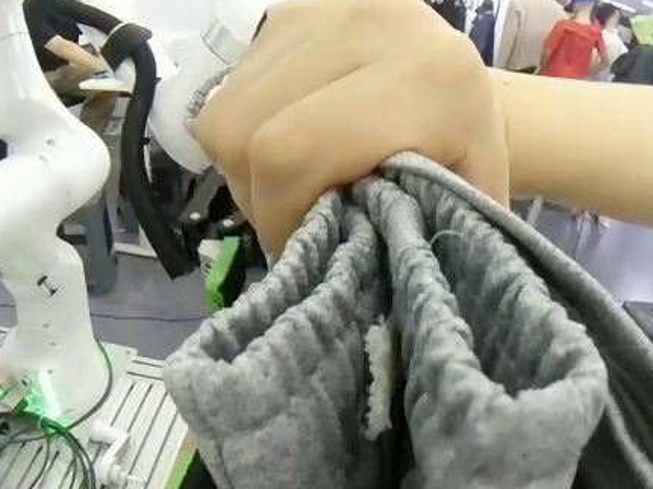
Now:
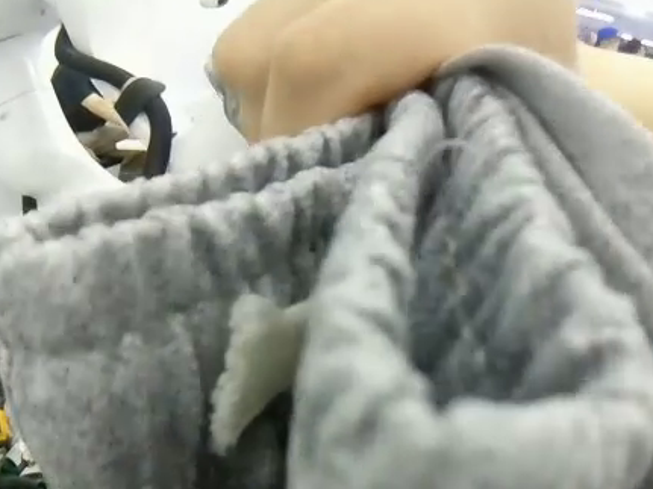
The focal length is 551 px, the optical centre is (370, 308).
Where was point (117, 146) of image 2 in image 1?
[80, 85]
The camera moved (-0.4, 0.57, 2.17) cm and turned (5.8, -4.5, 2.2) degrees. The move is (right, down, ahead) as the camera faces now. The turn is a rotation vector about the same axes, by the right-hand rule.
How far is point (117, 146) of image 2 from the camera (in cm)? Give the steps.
Match in image 1: (80, 85)
Lens distortion: too large to triangulate
Estimated depth: about 227.6 cm
